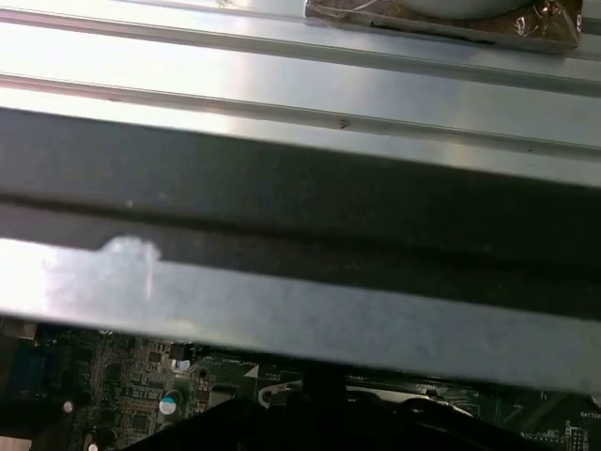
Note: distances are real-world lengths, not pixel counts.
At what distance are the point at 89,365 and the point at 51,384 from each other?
0.064 ft

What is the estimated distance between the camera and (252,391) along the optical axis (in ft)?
0.585

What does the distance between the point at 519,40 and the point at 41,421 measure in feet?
1.029

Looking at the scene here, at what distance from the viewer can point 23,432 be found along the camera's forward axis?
0.151 metres

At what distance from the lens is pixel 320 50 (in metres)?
0.216

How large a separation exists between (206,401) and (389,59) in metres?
0.211

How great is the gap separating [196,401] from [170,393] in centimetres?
1.3

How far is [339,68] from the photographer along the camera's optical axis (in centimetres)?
21.5

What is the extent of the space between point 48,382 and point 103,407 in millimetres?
29

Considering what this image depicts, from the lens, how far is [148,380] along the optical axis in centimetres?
17.8

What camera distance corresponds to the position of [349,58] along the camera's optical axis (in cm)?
21.6

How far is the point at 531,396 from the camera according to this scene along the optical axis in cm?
17.9

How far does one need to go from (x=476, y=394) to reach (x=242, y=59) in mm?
216

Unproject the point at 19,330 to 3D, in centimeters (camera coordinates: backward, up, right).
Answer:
(-15.4, -4.2, -11.8)

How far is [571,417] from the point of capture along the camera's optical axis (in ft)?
0.586

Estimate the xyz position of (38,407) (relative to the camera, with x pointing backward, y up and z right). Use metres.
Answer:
(-0.170, -0.082, -0.122)

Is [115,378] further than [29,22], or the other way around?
[29,22]

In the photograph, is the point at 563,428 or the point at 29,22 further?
the point at 29,22

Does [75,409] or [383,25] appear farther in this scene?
[383,25]

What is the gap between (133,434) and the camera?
0.576 ft

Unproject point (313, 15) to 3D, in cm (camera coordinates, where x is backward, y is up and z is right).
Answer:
(-21.6, 12.6, 0.7)
